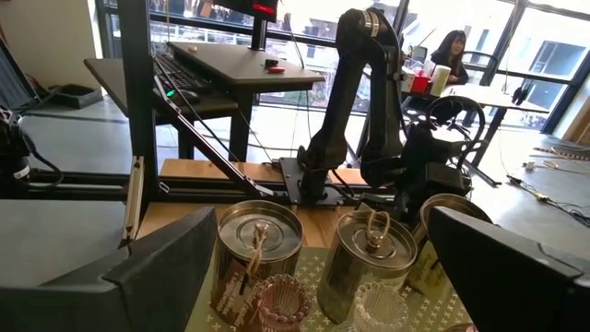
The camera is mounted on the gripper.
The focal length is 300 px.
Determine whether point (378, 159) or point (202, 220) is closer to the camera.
point (202, 220)

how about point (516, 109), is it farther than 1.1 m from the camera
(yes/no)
Yes

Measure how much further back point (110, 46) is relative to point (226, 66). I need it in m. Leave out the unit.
2.09

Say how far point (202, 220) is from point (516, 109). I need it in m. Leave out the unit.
3.10

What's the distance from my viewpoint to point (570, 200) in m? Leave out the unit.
2.78

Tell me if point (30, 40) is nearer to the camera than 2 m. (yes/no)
No

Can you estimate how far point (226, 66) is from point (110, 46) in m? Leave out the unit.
2.91

